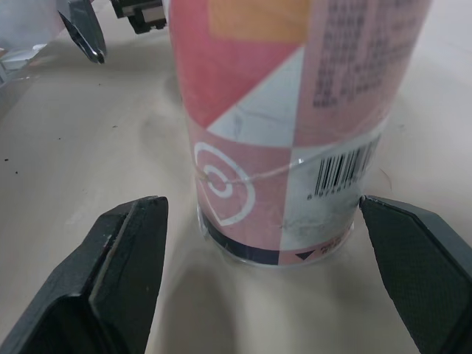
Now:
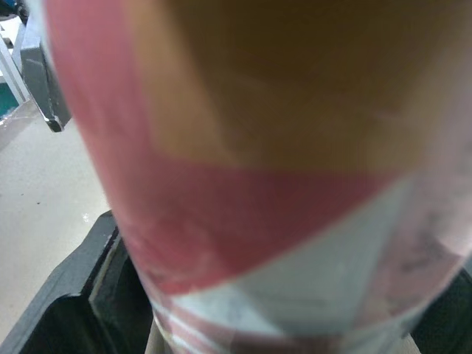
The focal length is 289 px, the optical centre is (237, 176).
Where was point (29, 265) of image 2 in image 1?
[102, 180]
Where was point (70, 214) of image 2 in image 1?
[120, 148]
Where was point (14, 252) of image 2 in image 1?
[88, 173]
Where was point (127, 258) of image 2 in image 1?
on the gripper
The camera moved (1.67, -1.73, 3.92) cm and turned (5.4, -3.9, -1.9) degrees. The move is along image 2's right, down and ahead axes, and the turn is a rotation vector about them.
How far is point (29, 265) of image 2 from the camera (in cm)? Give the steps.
Match in image 1: (102, 180)
Lens distortion: small
Corrected for the turn = (102, 180) rotated by (-5.4, 3.9, 1.9) degrees = (124, 203)
Disparity in x = 124 − 29 = 95 px
Pixels from centre = 124 − 237 = -113 px
Depth = (focal length × move right − pixels from centre × move ahead) ÷ disparity = (289 × 1.67 − (-113) × 3.92) ÷ 95 = (482.63 − (-442.96)) ÷ 95 = 925.59 ÷ 95 = 9.7 cm
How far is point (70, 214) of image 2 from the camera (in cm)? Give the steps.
Match in image 1: (120, 148)
Lens distortion: small
Corrected for the turn = (120, 148) rotated by (-5.4, 3.9, 1.9) degrees = (143, 172)
Disparity in x = 143 − 70 = 73 px
Pixels from centre = 143 − 237 = -94 px
Depth = (focal length × move right − pixels from centre × move ahead) ÷ disparity = (289 × 1.67 − (-94) × 3.92) ÷ 73 = (482.63 − (-368.48)) ÷ 73 = 851.11 ÷ 73 = 11.7 cm
